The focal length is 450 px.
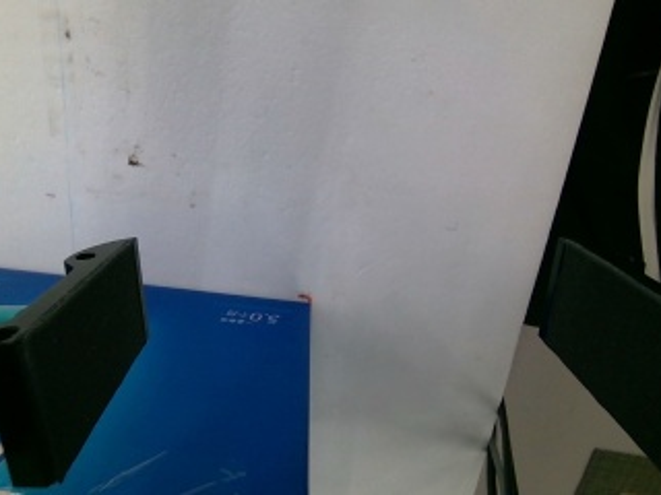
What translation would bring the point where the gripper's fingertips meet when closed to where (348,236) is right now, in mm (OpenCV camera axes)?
(8, -15, 167)

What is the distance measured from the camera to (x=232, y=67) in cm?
24.8

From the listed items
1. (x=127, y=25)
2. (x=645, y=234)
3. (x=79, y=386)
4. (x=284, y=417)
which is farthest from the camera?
(x=645, y=234)

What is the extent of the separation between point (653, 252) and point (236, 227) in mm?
344

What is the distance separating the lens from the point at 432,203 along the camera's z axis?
0.277 metres

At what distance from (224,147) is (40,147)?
11.0 centimetres

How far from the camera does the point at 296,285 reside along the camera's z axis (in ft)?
0.952

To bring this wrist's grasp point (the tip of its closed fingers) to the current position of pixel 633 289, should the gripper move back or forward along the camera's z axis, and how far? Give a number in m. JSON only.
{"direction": "back", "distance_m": 0.035}

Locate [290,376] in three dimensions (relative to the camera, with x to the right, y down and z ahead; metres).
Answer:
(-0.020, 0.062, 0.214)

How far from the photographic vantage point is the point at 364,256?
0.286 meters

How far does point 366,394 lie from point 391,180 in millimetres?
153

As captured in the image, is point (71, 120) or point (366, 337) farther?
point (366, 337)

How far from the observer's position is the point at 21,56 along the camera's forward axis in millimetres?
241

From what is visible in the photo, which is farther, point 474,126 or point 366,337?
point 366,337

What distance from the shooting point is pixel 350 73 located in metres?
0.252

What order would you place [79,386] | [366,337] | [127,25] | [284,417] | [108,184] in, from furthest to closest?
[366,337], [108,184], [127,25], [284,417], [79,386]

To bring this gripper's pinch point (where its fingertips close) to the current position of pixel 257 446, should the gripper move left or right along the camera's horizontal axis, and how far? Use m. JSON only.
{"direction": "left", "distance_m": 0.031}

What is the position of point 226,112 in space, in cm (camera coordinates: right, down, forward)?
(-6.0, -7.8, 25.5)

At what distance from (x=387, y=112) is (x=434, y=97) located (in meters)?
0.028

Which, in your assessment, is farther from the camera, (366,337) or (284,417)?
(366,337)

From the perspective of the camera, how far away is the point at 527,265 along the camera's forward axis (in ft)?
0.962

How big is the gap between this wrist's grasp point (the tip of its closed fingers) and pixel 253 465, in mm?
89

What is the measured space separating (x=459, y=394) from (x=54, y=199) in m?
0.299

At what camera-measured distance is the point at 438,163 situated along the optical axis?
0.270 m

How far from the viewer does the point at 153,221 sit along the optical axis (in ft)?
0.894

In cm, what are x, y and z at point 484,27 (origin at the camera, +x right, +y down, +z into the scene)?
(8.3, -12.0, 24.8)

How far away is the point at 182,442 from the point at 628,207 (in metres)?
0.381
